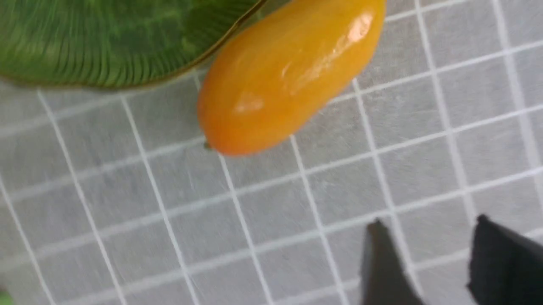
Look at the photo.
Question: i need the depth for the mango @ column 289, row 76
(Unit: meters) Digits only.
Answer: 0.184

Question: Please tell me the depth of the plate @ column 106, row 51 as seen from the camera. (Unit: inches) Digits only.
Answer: 9.4

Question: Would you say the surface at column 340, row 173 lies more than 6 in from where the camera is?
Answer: Yes

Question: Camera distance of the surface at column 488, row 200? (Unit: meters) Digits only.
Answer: 0.245

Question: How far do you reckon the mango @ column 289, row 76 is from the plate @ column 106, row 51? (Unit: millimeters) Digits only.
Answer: 127

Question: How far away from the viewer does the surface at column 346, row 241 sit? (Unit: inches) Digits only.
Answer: 10.0

